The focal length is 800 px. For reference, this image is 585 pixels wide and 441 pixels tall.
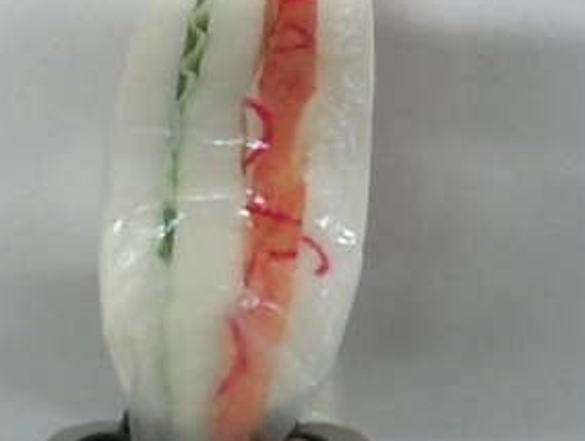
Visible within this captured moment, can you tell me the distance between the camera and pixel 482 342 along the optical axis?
263 millimetres

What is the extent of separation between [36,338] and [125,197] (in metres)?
0.14

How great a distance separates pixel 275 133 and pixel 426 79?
0.346ft

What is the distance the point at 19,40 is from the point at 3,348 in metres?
0.10

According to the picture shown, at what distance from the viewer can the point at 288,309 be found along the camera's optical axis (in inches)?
5.06

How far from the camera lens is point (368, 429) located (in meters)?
0.28

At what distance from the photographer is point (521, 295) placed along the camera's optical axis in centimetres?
25.7

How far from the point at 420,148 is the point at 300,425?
0.12 metres

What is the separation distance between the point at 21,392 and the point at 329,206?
17.2 cm

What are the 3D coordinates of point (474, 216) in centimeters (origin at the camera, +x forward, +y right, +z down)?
(24.7, 5.5, -0.2)

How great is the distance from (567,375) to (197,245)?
18.0 centimetres

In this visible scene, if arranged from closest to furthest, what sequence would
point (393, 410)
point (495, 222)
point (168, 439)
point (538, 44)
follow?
1. point (168, 439)
2. point (538, 44)
3. point (495, 222)
4. point (393, 410)

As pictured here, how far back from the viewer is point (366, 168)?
0.14 m

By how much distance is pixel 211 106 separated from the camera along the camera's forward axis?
14.0 cm

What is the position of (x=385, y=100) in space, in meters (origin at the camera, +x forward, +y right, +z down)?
(0.232, 0.027, -0.035)

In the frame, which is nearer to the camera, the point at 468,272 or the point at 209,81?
the point at 209,81

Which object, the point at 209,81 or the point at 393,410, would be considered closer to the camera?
the point at 209,81

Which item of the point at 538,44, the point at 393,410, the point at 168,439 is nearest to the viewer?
the point at 168,439

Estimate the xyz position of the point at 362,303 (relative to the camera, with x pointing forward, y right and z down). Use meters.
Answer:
(0.256, 0.022, 0.025)

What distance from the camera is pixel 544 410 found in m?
0.27

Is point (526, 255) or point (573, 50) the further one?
point (526, 255)

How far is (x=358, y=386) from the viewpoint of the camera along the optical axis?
0.879ft

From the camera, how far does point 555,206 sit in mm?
246
